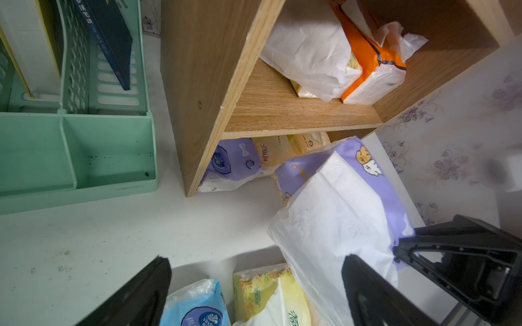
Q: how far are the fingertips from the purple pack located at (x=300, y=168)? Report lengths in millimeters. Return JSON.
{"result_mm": 116}
